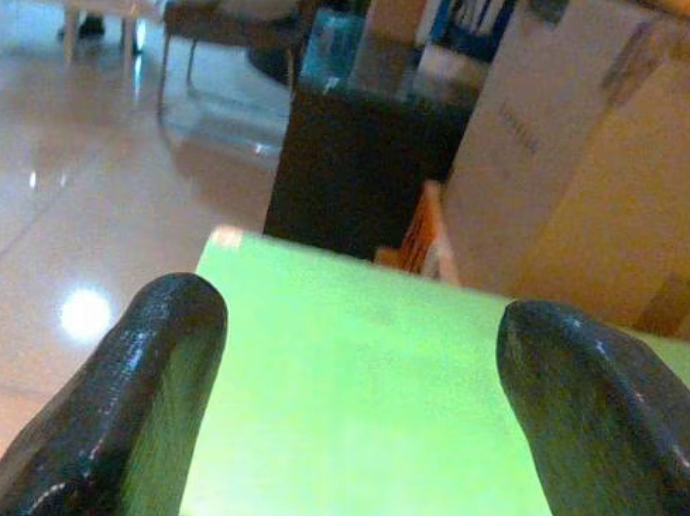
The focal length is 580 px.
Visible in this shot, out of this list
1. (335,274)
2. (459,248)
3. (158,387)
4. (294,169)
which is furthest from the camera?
(294,169)

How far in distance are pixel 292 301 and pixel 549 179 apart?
0.906 ft

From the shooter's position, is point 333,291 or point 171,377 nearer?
point 171,377

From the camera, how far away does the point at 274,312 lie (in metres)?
0.423

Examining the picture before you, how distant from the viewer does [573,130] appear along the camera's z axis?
523 millimetres

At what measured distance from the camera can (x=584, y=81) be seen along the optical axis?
1.707ft

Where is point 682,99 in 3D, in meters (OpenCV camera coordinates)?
(0.265, -0.125, 0.463)

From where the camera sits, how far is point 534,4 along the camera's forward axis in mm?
679

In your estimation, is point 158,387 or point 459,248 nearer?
point 158,387

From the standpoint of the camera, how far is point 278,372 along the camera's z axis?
0.372 m

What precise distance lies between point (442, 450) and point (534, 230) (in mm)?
269

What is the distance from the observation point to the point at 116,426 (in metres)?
0.060

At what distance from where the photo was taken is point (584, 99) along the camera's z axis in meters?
0.513

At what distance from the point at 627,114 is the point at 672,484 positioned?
47.2 centimetres

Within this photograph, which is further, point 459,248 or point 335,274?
point 459,248

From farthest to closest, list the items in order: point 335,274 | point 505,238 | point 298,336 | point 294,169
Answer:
point 294,169
point 505,238
point 335,274
point 298,336

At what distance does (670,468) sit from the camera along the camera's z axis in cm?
6.3

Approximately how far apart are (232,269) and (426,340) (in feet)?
0.528

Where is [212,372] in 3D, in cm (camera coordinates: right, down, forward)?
(-2.3, 2.0, 9.8)

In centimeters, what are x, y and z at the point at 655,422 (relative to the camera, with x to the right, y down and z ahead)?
(3.5, 1.9, 6.7)

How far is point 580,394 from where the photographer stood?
79 millimetres

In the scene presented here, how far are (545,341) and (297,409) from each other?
28.0cm

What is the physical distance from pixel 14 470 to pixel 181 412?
0.079 ft
